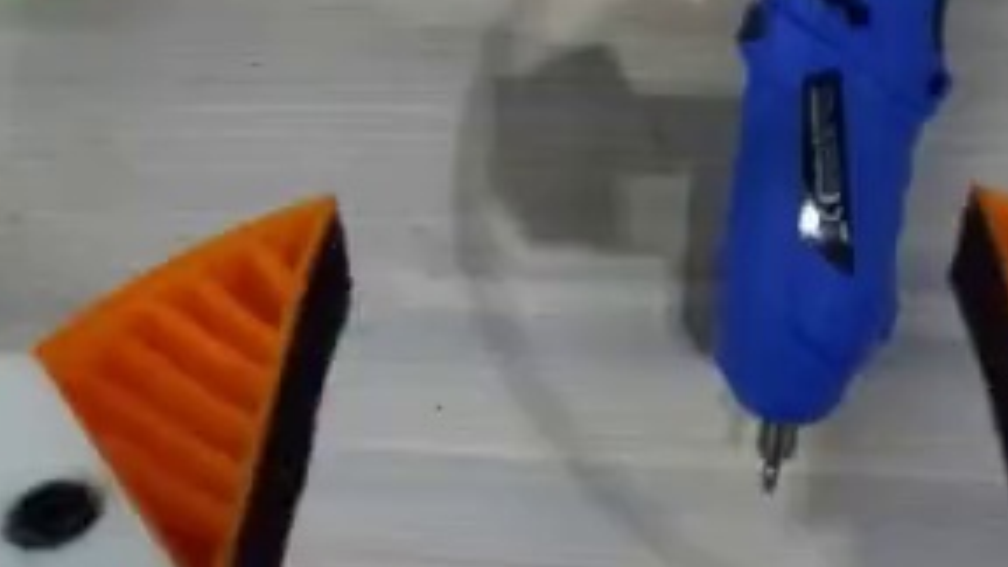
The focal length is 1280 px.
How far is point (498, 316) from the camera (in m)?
0.38
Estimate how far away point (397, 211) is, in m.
0.37
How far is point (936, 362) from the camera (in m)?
0.37
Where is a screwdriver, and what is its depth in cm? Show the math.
Location: (845, 57)
Edges: (741, 44), (946, 68)
Apparent size = sqrt((946 - 741)**2 + (68 - 44)**2) = 206 px
Physical size ~ 5.2 cm
Depth = focal length * physical size / apparent size = 1280 * 5.2 / 206 = 32.3 cm
